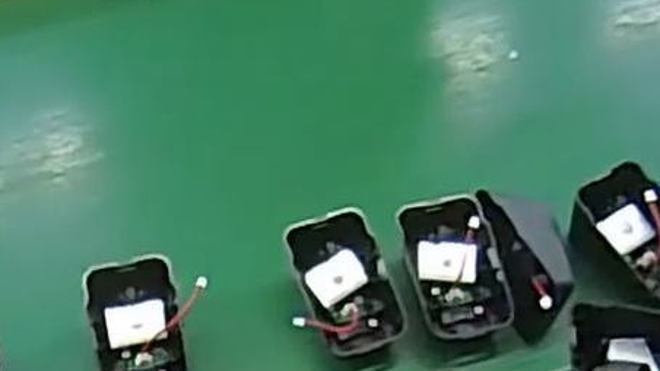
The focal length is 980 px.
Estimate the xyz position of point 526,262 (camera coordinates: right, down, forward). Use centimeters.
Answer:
(9.5, 3.7, 49.7)

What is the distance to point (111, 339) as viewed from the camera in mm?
472

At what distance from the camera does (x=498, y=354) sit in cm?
51.0

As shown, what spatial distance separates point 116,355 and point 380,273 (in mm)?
137

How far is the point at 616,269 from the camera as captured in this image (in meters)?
0.509

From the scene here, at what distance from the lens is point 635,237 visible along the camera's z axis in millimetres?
520

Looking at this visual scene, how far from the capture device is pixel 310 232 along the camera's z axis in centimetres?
49.4

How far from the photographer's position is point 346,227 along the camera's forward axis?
19.73 inches

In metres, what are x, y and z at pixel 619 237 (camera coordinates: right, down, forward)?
(0.147, 0.026, 0.524)

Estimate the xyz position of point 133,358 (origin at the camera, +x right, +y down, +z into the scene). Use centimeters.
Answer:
(-9.6, 8.4, 47.2)

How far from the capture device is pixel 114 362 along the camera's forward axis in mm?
466

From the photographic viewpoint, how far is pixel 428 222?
0.504 meters

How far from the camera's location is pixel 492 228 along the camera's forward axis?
1.651 feet
